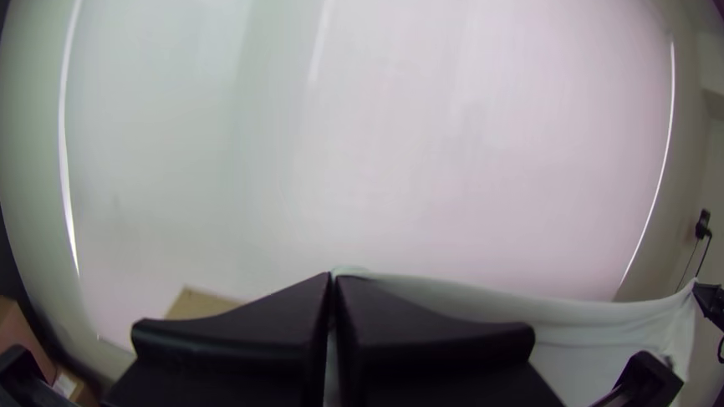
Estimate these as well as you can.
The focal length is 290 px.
- what depth is the spot at pixel [178, 149] at
Use a full sentence.
- The z-distance from the camera to the spot at pixel [178, 149] is 46.1 cm.
- Guess how far the spot at pixel [323, 79] is from the lens. Use a full sentence.
- From where the picture was taken, the spot at pixel [323, 79] is about 45.8 cm away.
- What is the distance between the camera and the spot at pixel [408, 117]? Use a full sentence.
- Relative to the camera, the spot at pixel [408, 117] sits at a depth of 49.6 cm.
- Estimate depth: the spot at pixel [544, 213]. Use a full sentence.
- The depth at the spot at pixel [544, 213] is 59.9 cm.
- Say the depth of the spot at pixel [226, 164]. Use a full sentence.
- Judging by eye, the spot at pixel [226, 164] is 48.4 cm from the camera.
- Compute the norm of the vector from the spot at pixel [226, 164] to the spot at pixel [246, 131]. Use a full sentence.
- The actual distance between the spot at pixel [226, 164] and the spot at pixel [246, 131] is close to 7.1 cm.
- Going by depth from the camera, is the spot at pixel [170, 293] the nearer one relative to the spot at pixel [246, 131]? Reply YES or NO.
- NO
